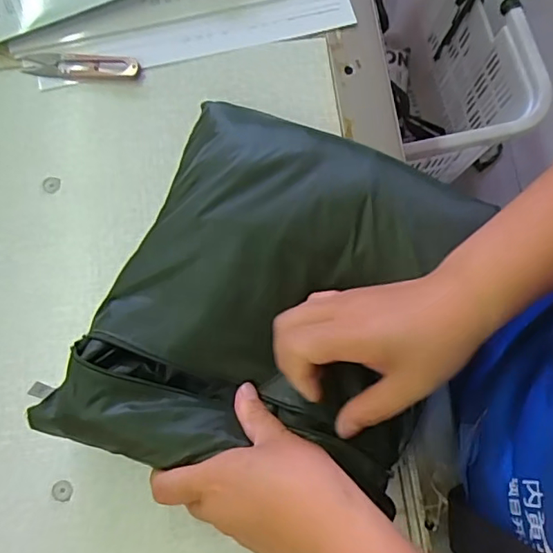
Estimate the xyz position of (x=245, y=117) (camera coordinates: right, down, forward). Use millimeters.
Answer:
(-25, -125, 410)

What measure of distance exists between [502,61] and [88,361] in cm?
108.3

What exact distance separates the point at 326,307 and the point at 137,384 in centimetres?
12.8

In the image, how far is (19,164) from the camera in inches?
17.17

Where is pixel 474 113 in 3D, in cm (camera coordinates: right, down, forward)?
(46.4, -38.3, 122.1)

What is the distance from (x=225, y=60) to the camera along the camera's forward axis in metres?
0.46

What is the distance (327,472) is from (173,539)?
0.495 ft

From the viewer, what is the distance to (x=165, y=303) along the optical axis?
0.34 meters

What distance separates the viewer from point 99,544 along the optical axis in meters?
0.37

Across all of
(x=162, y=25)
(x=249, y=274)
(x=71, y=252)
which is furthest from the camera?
(x=162, y=25)

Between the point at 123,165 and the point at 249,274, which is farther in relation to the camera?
the point at 123,165

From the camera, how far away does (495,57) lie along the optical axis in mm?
1103

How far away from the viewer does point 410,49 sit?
142.1 cm

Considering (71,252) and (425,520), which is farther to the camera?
(71,252)

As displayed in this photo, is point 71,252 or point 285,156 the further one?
point 71,252

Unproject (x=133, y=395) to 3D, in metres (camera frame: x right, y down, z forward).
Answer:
(-0.089, 0.074, 0.326)

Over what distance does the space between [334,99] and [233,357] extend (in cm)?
24.1

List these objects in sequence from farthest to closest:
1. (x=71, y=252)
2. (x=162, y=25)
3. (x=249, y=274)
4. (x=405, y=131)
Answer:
1. (x=405, y=131)
2. (x=162, y=25)
3. (x=71, y=252)
4. (x=249, y=274)

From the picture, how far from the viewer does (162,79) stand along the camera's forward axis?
1.478 feet

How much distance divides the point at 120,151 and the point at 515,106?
3.001ft

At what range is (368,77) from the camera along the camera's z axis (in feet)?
1.50

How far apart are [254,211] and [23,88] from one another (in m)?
0.25

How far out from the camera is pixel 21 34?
17.81 inches
